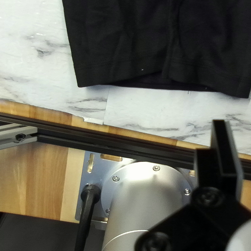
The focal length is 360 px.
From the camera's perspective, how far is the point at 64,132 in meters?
0.447

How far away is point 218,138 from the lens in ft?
0.409

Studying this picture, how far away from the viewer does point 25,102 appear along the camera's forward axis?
0.441m

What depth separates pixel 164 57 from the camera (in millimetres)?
390

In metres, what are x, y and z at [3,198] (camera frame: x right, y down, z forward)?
(-0.166, 0.100, 0.521)

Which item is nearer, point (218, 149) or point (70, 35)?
point (218, 149)

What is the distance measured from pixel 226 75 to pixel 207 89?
1.07 inches

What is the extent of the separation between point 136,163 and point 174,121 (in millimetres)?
77

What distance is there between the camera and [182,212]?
0.348 ft

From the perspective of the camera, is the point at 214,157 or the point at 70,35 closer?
the point at 214,157

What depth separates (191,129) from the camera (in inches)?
17.12

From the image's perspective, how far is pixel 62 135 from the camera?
17.59 inches

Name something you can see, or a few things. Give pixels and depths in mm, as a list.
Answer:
- black lever (86,219): 484 mm

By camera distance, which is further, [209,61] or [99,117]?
[99,117]

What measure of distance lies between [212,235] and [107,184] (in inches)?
15.54

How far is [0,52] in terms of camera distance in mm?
414

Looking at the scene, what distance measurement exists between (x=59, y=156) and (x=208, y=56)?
232 mm

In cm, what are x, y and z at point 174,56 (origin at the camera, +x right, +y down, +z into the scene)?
(5.5, -7.6, 38.6)
